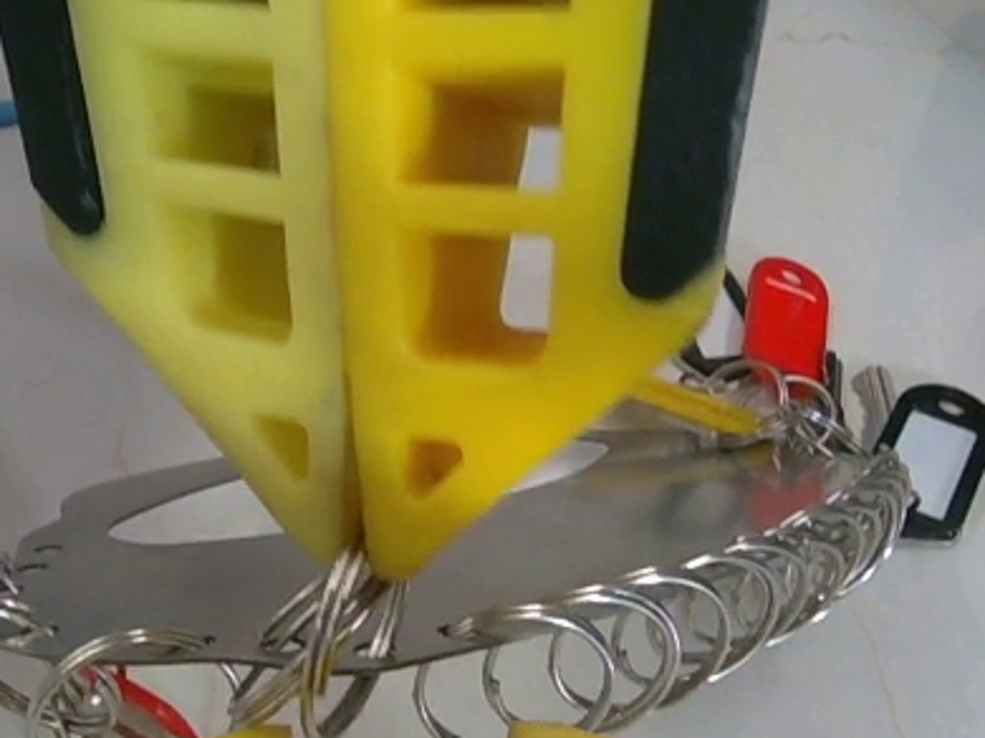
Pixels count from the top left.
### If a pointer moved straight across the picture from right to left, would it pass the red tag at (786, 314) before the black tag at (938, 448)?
no

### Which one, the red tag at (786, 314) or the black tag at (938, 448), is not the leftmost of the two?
the black tag

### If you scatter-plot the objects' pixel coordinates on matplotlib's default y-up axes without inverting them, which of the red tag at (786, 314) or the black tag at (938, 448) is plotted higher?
the black tag

